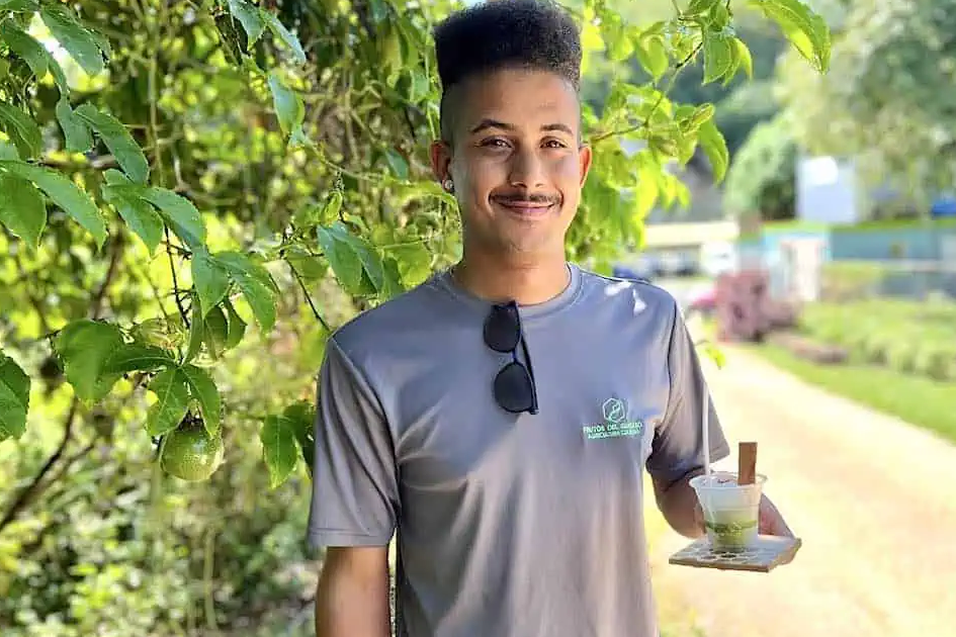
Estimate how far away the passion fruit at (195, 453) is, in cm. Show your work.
Endpoints: (191, 417), (191, 482)
Real size ≈ 6.3 cm
Size in the image = 482 - 417 = 65 px
Focal length ≈ 1150 px
Distance = focal length · real size / size in the image = 1150 · 6.3 / 65 = 111.5 cm
